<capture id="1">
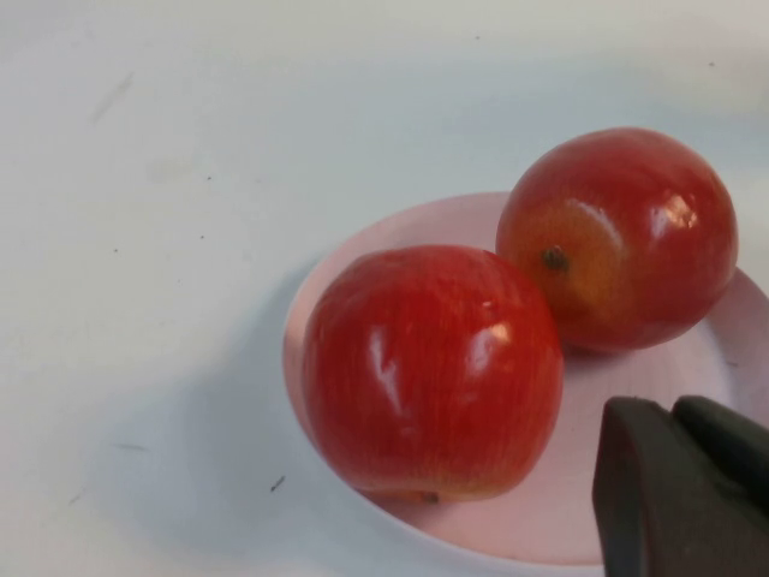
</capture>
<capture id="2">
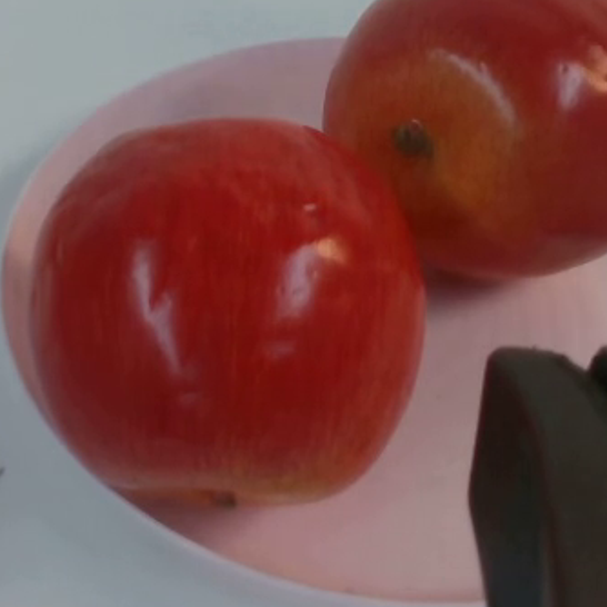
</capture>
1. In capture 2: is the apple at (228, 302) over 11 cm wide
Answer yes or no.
No.
